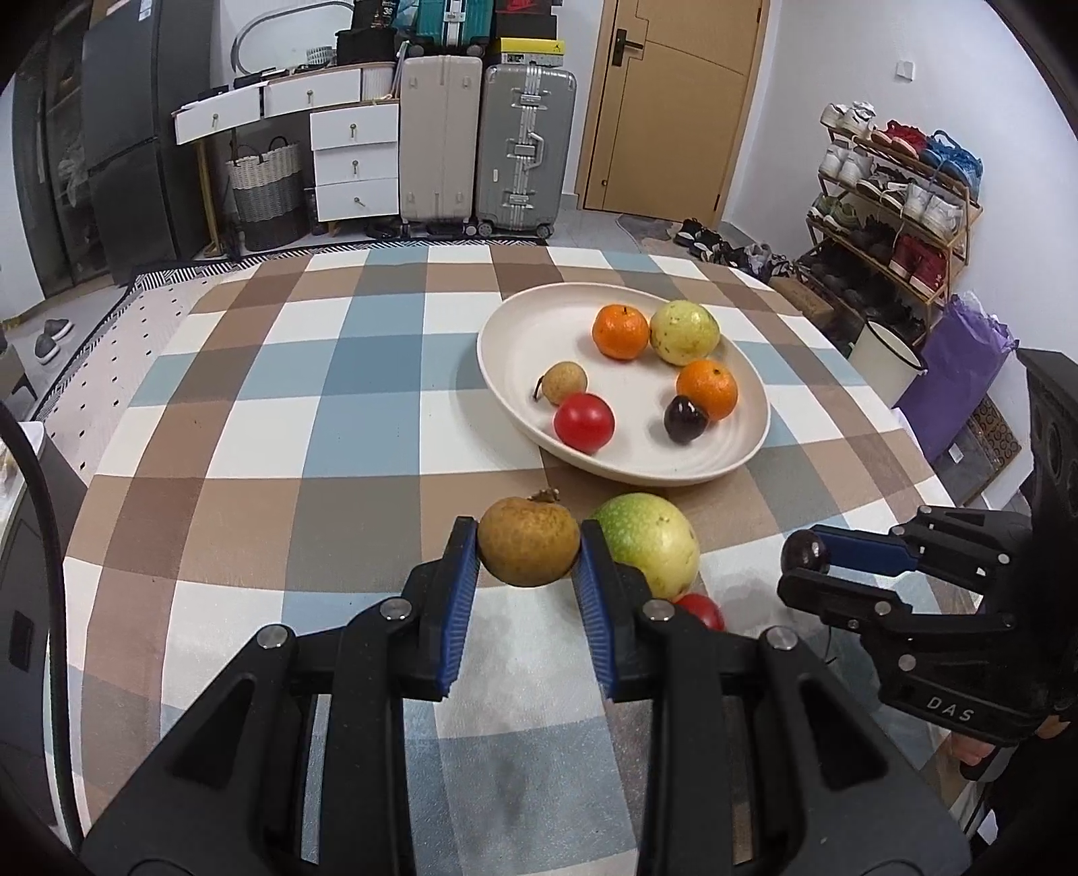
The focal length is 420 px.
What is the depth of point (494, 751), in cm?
13.6
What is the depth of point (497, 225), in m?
1.729
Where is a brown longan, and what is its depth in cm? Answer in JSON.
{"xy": [529, 550], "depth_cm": 9.3}
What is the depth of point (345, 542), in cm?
19.9
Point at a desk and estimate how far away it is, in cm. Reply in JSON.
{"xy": [270, 418], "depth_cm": 25.0}
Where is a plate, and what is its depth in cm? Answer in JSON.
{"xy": [533, 337], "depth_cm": 32.9}
